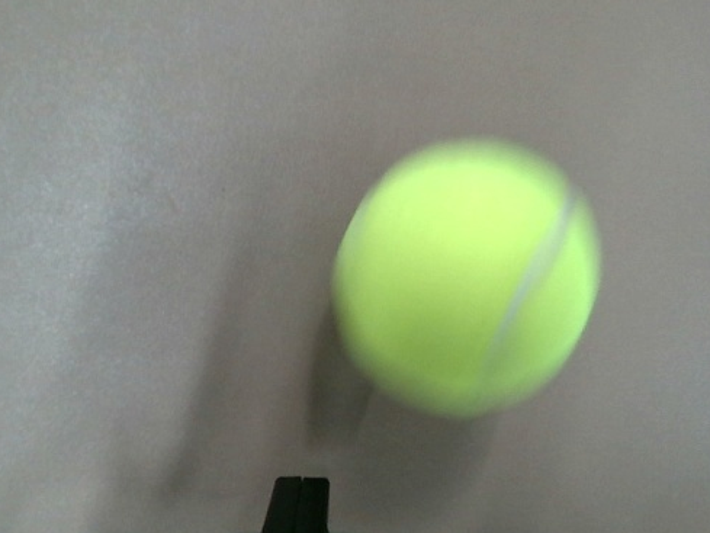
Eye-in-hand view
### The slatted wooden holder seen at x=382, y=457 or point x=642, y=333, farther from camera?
Not found.

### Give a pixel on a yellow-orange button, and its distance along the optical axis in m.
Yellow-orange button not found.

